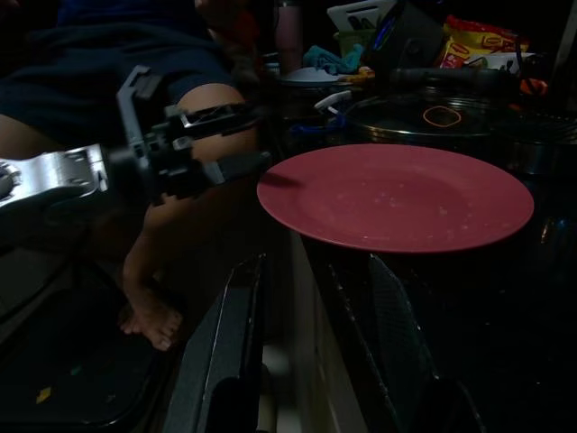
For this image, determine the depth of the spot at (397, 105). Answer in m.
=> 0.56 meters
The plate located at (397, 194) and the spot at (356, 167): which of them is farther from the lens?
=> the spot at (356, 167)
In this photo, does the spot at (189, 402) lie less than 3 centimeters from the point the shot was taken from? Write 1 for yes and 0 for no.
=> 0
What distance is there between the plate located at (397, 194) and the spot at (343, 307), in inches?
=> 6 inches
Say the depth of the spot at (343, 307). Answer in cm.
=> 20 centimeters
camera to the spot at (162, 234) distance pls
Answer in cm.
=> 65 centimeters
